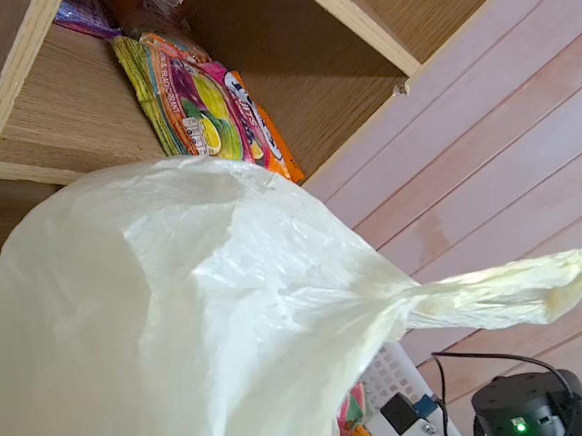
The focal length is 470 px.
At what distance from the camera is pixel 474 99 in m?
0.812

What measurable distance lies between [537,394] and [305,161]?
0.836 feet

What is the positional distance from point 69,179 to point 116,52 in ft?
0.557

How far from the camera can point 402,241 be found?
0.849 meters

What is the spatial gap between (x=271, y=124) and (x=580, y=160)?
483 mm

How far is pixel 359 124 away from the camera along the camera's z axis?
443 millimetres

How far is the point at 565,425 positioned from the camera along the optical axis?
13.83 inches

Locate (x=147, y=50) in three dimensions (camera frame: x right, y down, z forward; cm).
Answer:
(-11.8, -12.7, 37.5)

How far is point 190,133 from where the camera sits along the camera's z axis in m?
0.350

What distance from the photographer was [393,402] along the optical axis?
0.457 m

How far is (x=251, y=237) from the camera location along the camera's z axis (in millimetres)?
145

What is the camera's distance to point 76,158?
0.871 ft

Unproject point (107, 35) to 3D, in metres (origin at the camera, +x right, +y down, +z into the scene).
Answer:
(-0.156, -0.143, 0.382)

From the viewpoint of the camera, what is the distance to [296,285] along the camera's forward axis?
13.9 cm

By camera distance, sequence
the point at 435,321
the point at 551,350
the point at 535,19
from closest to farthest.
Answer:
the point at 435,321 < the point at 551,350 < the point at 535,19

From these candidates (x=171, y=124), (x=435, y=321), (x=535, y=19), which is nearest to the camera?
(x=435, y=321)

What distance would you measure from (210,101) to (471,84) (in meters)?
0.558

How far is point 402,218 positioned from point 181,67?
1.815 ft

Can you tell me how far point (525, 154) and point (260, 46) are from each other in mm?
466

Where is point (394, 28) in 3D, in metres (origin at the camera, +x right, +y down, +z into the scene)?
(0.081, -0.147, 0.432)

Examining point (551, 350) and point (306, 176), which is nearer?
point (306, 176)

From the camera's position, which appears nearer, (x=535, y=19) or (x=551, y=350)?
(x=551, y=350)
